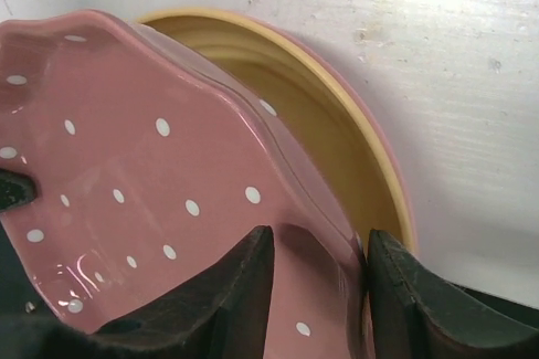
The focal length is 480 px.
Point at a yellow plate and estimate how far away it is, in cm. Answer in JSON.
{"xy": [254, 52], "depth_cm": 21.5}
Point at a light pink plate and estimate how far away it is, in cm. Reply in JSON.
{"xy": [167, 162], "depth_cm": 17.3}
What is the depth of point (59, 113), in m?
0.193
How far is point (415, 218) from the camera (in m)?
0.208
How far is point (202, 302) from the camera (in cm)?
8.6
